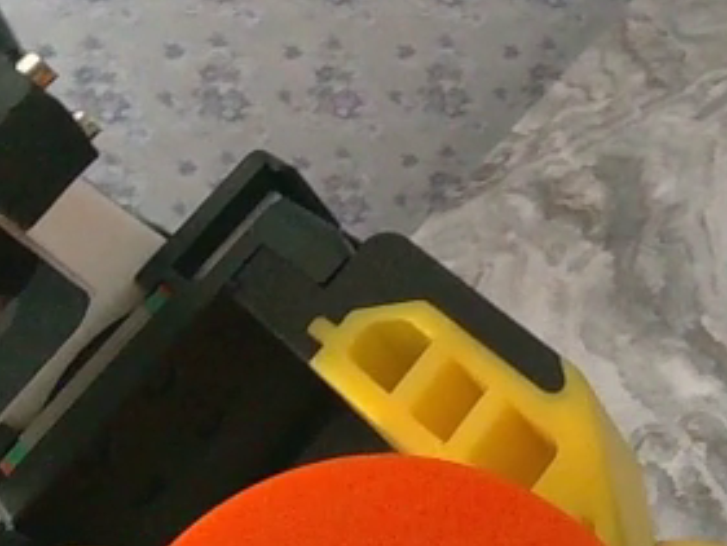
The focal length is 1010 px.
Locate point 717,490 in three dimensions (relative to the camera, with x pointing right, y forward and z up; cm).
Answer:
(15.1, 43.3, -9.2)

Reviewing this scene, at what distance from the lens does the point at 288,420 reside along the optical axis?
18.9 centimetres

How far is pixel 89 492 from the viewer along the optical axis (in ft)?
0.599

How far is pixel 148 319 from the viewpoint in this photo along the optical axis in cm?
18.1

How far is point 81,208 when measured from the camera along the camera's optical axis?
0.572 feet

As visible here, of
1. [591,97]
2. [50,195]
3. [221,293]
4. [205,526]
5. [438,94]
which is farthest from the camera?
[438,94]

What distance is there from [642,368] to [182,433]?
0.365m

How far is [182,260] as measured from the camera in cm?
18.3

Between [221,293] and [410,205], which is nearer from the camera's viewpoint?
[221,293]

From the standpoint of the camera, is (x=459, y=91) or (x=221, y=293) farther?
(x=459, y=91)

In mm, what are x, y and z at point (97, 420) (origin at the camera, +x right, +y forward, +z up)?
(-46, 176, -25)

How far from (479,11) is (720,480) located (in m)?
0.441

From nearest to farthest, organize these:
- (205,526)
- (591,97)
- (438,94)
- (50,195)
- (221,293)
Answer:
(205,526)
(50,195)
(221,293)
(591,97)
(438,94)

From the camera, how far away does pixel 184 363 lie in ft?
0.576

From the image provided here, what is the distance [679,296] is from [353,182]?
332 mm

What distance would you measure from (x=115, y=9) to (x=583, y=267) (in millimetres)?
364

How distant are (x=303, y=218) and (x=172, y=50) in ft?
1.879

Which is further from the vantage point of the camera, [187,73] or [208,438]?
[187,73]

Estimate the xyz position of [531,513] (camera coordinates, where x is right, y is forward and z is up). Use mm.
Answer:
(14, 83, -19)

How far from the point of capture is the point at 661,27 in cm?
67.4

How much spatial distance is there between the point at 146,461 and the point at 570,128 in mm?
544

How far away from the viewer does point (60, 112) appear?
13.7cm

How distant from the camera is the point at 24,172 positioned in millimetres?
136
